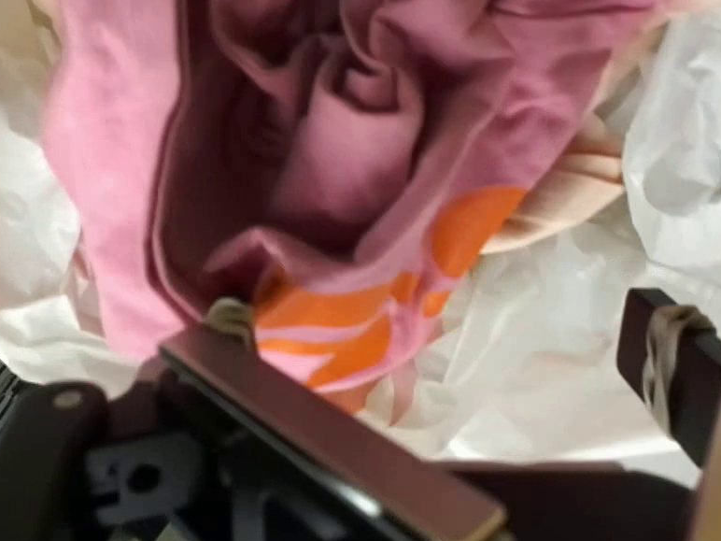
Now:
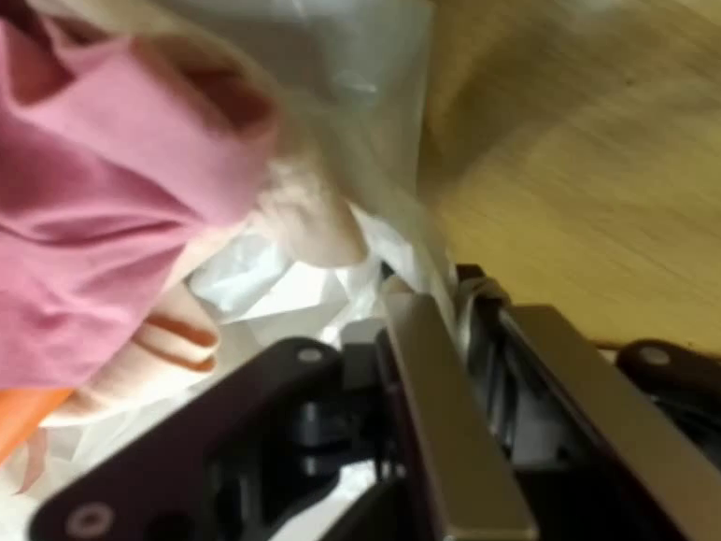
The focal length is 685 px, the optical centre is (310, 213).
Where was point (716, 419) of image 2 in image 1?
on the gripper
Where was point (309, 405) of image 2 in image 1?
on the gripper
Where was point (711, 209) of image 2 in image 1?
out of view
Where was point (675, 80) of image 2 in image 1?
out of view
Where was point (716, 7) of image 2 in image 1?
out of view
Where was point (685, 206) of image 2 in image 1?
out of view
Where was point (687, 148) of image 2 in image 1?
out of view
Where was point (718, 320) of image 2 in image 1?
out of view
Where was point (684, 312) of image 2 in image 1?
out of view
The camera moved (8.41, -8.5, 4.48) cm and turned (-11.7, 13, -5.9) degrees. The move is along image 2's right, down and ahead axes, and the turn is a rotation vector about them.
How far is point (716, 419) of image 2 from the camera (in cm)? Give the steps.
Match in image 1: it moves with the camera, so can't triangulate
Depth by eye ≈ 10.9 cm
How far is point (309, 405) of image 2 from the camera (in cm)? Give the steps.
Match in image 1: it moves with the camera, so can't triangulate
Depth by eye ≈ 10.8 cm
